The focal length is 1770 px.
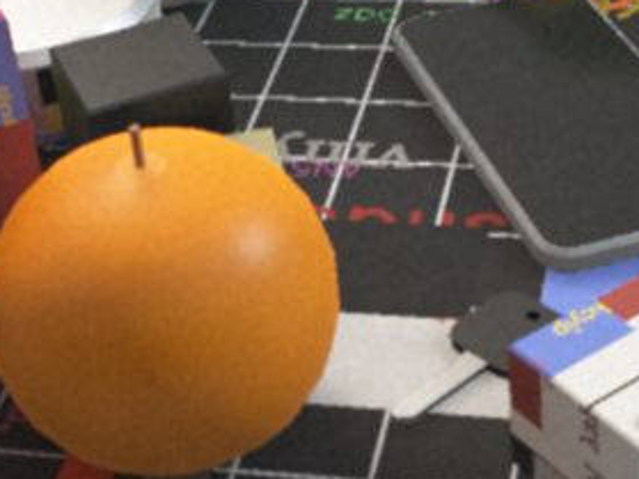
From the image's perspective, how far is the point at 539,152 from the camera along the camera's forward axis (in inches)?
20.24

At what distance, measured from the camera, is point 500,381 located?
0.448 m

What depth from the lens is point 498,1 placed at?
58.8 cm

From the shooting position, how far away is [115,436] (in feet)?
1.297

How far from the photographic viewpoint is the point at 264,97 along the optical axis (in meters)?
0.568

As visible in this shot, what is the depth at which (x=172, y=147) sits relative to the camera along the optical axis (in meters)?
0.408

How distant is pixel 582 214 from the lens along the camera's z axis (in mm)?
488
